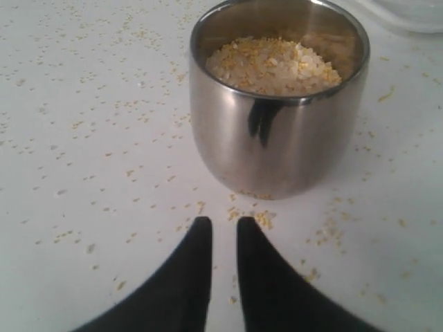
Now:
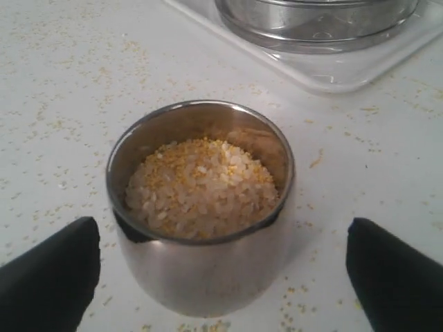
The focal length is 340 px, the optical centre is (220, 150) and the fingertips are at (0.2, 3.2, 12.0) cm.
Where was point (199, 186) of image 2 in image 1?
[269, 73]
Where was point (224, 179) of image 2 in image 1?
[294, 72]
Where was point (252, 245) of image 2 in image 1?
[311, 116]
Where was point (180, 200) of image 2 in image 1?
[250, 81]
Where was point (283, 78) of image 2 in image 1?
[364, 14]
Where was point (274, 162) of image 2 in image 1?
[344, 67]
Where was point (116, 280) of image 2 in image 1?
[181, 162]
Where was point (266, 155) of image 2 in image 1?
[337, 60]
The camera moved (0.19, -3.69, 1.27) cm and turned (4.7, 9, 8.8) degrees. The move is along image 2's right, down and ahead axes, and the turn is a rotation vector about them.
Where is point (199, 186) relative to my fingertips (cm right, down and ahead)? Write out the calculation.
In image 1: (269, 73)
Lens distortion: small
Without the rotation = (269, 73) rotated by (-4.7, -9, -8.8) degrees = (205, 100)
Shift in y = 100 - 186 = -86 px
Pixels from centre = 100 - 150 = -50 px
Depth = (focal length * move down - pixels from centre * move ahead) / shift = (340 * (-3.69) - (-50) * 1.27) / (-86) = (-1254.6 - (-63.5)) / (-86) = -1191.1 / (-86) = 13.8 cm
Right of the camera = (x - centre x) * depth / focal length = (199 - 220) * 13.8 / 340 = -0.9 cm
Down from the camera = (y - centre y) * depth / focal length = (186 - 150) * 13.8 / 340 = 1.5 cm
Offset = (right, down, depth) - fingertips = (-0.9, 1.5, 13.8) - (0.2, 3.2, 12.0) = (-1.1, -1.7, 1.8) cm
Between the fingers? no
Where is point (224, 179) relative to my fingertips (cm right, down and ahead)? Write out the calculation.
In image 1: (294, 72)
Lens distortion: small
Without the rotation = (294, 72) rotated by (-4.7, -9, -8.8) degrees = (229, 96)
Shift in y = 96 - 179 = -83 px
Pixels from centre = 96 - 150 = -54 px
Depth = (focal length * move down - pixels from centre * move ahead) / shift = (340 * (-3.69) - (-54) * 1.27) / (-83) = (-1254.6 - (-68.58)) / (-83) = -1186.02 / (-83) = 14.3 cm
Right of the camera = (x - centre x) * depth / focal length = (224 - 220) * 14.3 / 340 = 0.2 cm
Down from the camera = (y - centre y) * depth / focal length = (179 - 150) * 14.3 / 340 = 1.2 cm
Offset = (right, down, depth) - fingertips = (0.2, 1.2, 14.3) - (0.2, 3.2, 12.0) = (0.0, -2.0, 2.3) cm
Between the fingers? no
